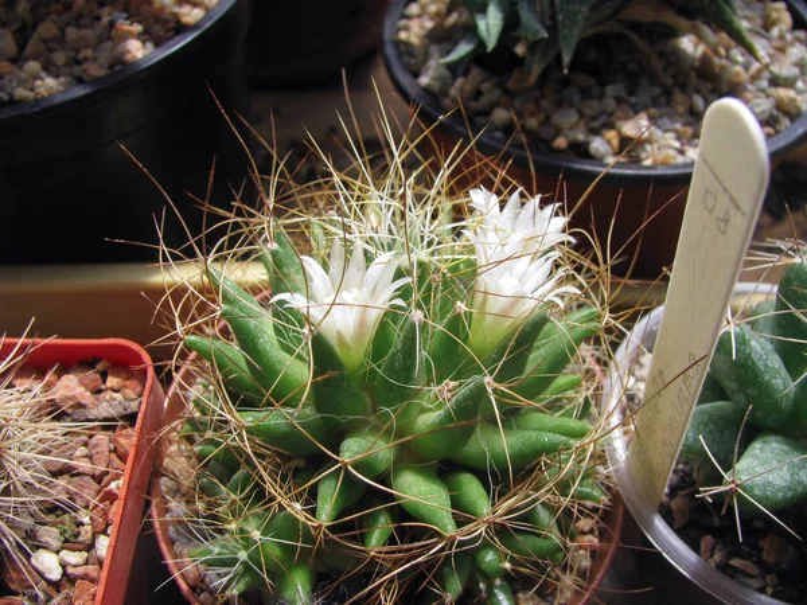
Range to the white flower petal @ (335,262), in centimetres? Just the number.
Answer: 25.1
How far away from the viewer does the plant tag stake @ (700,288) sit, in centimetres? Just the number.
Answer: 23.0
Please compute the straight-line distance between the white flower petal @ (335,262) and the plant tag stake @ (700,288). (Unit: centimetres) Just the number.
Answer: 6.9
